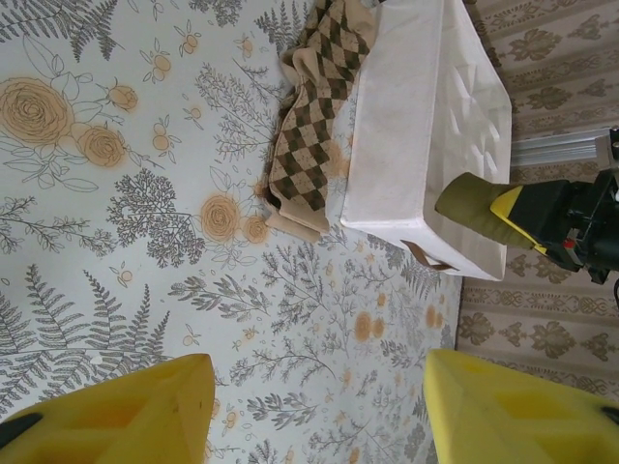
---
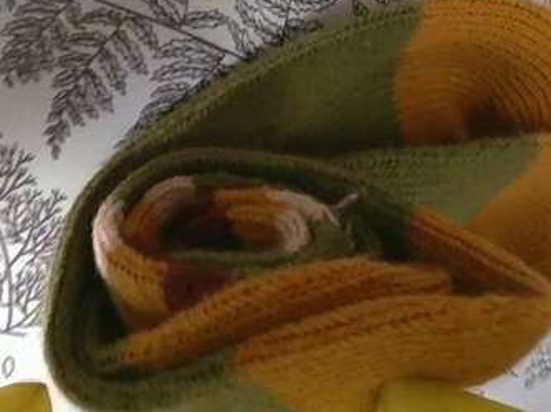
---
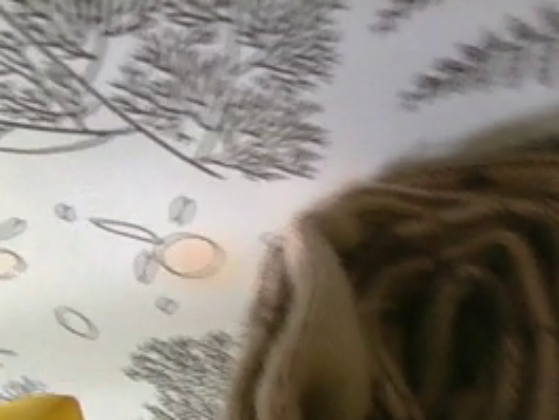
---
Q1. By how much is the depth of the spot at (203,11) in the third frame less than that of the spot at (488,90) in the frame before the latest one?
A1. 3.0 cm

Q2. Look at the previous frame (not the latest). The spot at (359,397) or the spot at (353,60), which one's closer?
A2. The spot at (359,397)

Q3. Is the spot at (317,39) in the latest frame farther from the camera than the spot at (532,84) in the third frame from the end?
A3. No

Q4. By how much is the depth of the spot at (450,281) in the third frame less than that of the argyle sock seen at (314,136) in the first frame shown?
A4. 29.9 cm

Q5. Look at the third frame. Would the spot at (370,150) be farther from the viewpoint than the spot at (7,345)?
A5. No

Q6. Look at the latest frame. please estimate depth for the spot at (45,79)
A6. 10.0 cm

